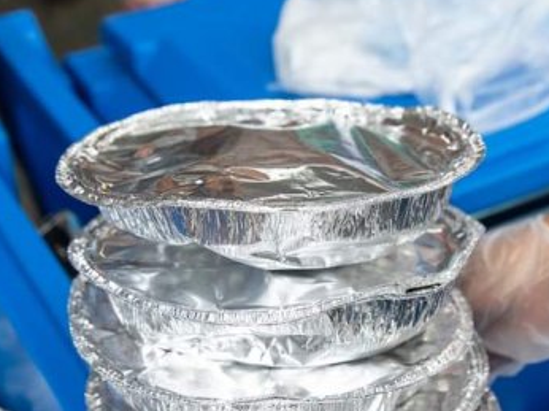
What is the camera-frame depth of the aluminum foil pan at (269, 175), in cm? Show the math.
Edge pixels: (56, 165), (479, 162)
Actual size parallel to the image plane ≈ 27.1 cm
Size in pixels = √((479 - 56)² + (165 - 162)²) = 423 px
Focal length ≈ 1000 px
Depth = focal length × actual size / size in pixels = 1000 × 27.1 / 423 = 64.1 cm
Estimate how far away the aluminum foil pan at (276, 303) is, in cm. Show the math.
Edge pixels: (70, 261), (474, 248)
Actual size parallel to the image plane ≈ 25.1 cm
Size in pixels = √((474 - 70)² + (261 - 248)²) = 404 px
Depth = focal length × actual size / size in pixels = 1000 × 25.1 / 404 = 62.1 cm
